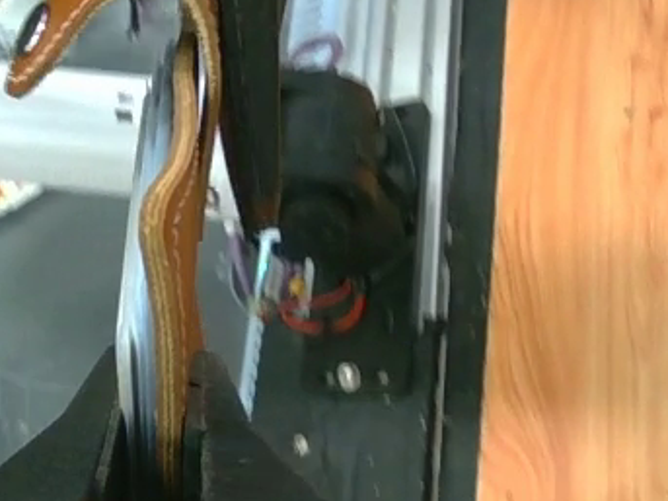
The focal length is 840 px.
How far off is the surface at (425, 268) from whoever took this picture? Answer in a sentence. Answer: I'd say 51.9 centimeters.
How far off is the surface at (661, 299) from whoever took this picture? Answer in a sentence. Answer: I'd say 45.6 centimeters.
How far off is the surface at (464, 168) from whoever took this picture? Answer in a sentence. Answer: I'd say 55.7 centimeters.
